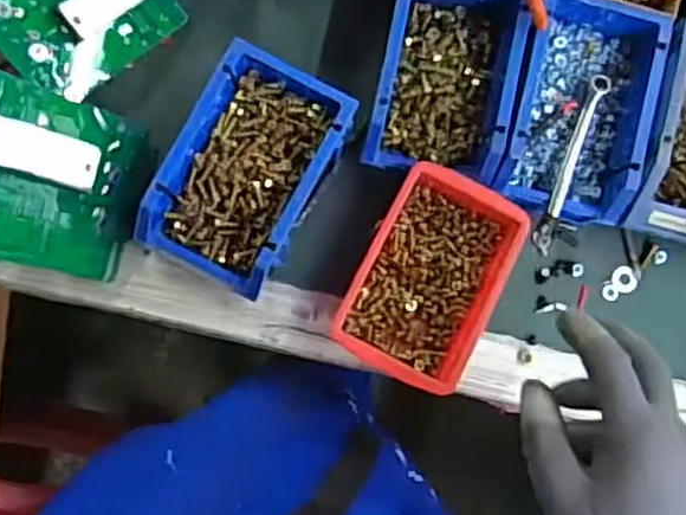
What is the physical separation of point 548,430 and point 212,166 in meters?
0.30

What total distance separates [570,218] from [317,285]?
0.672 feet

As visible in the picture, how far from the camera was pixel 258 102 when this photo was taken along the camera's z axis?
1.800ft

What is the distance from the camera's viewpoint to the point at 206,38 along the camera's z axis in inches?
23.79

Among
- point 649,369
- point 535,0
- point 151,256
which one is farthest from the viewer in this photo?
point 151,256

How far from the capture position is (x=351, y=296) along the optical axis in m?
0.54

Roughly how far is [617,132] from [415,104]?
6.33 inches

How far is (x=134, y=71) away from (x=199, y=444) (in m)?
0.29

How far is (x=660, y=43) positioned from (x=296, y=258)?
12.67 inches

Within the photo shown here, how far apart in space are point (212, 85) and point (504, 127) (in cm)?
21.1

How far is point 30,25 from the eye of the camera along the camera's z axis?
534 mm

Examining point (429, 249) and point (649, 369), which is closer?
point (649, 369)

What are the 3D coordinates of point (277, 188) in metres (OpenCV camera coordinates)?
(-0.047, -0.051, 0.543)

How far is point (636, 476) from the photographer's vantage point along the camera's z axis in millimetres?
353

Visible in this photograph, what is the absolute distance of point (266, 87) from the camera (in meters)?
0.55

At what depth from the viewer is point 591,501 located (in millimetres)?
359

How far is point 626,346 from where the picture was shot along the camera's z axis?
395mm

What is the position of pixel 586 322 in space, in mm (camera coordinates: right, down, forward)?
(131, 34, 402)

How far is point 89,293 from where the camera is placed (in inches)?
22.21

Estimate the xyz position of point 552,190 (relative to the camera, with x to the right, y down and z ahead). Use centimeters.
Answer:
(16.1, -5.3, 56.5)

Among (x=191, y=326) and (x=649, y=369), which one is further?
(x=191, y=326)

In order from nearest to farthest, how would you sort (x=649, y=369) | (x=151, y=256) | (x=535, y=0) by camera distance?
(x=649, y=369), (x=535, y=0), (x=151, y=256)

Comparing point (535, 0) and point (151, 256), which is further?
point (151, 256)
